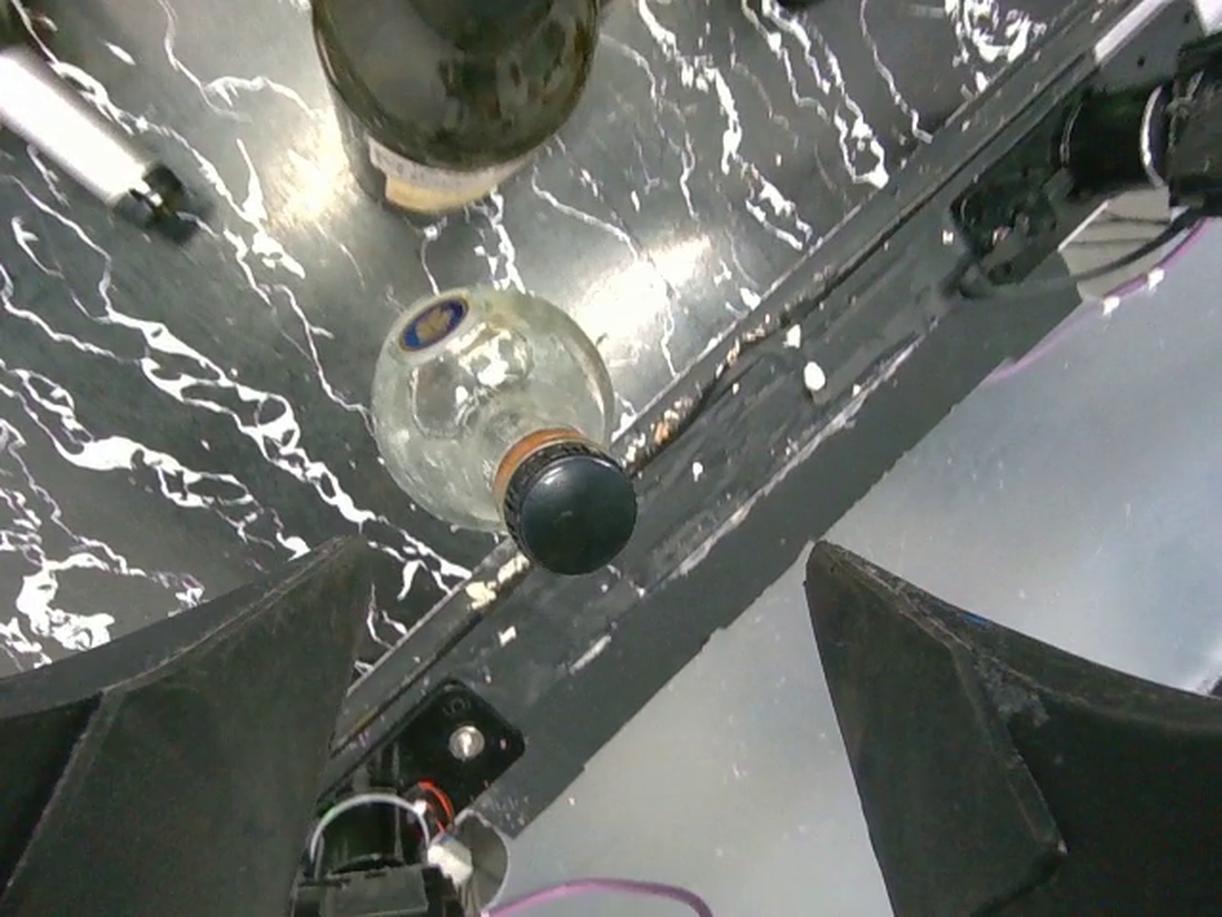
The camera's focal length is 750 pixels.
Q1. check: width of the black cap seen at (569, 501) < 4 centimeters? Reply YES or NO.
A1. YES

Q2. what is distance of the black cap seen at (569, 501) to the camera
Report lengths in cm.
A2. It's roughly 15.8 centimeters from the lens.

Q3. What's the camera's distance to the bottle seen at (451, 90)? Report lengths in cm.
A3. Roughly 17.9 centimeters.

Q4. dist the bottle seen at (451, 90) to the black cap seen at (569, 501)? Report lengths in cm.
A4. It's about 10.4 centimeters.

